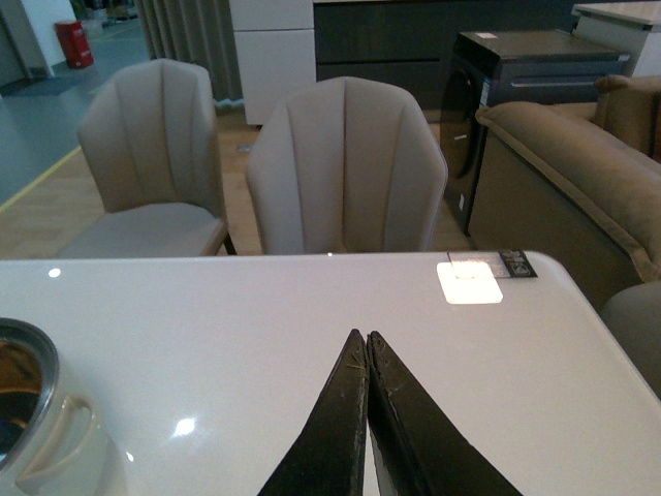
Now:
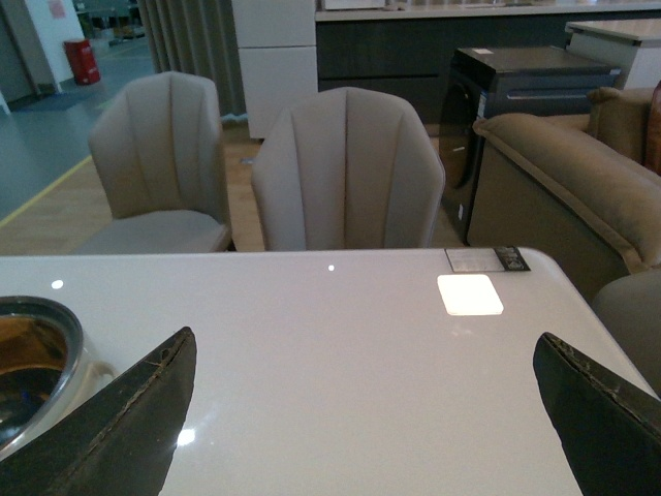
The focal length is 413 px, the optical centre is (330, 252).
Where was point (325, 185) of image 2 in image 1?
[323, 180]
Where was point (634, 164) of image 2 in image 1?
[643, 157]
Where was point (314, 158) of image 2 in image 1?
[311, 152]
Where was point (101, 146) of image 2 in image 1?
[91, 137]
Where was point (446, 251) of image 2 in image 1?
[449, 255]
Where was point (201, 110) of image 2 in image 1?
[194, 99]
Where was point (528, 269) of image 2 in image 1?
[535, 275]
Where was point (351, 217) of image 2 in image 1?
[350, 213]
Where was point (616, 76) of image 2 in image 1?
[624, 63]
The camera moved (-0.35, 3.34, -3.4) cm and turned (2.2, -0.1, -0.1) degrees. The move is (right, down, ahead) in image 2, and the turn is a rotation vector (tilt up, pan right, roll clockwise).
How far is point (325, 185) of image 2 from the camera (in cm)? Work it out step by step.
Match in image 1: (323, 180)
Lens distortion: small
With the camera's turn undone = (323, 180) rotated by (-2.2, 0.1, 0.1) degrees = (324, 196)
Parallax in y = 196 − 185 = 11 px
Pixels from centre = 196 − 252 = -56 px
Depth = (focal length × move down − pixels from centre × move ahead) / parallax = (413 × 3.34 − (-56) × (-3.4)) / 11 = (1379.42 − 190.4) / 11 = 1189.02 / 11 = 108.1 cm
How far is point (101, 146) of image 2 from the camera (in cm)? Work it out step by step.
Match in image 1: (91, 137)
Lens distortion: small
With the camera's turn undone = (91, 137) rotated by (-2.2, 0.1, 0.1) degrees = (94, 154)
Parallax in y = 154 − 146 = 8 px, too small to triangulate
Estimated depth ≈ 140.3 cm
